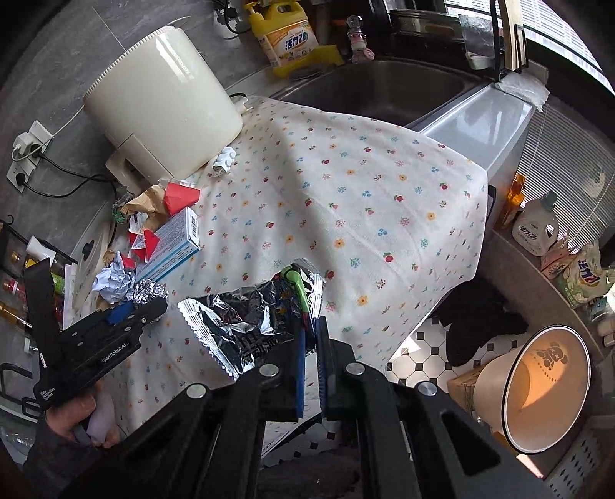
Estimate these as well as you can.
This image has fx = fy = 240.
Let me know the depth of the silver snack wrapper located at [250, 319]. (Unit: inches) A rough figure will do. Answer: About 5 inches.
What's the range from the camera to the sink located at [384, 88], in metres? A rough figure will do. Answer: About 0.43 metres.
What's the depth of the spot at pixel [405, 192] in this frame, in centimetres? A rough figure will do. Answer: About 18 centimetres.
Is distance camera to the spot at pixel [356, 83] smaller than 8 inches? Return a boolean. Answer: False
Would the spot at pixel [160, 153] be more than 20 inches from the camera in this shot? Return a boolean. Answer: False
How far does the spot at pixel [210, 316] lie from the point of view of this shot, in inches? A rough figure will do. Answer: About 5 inches.
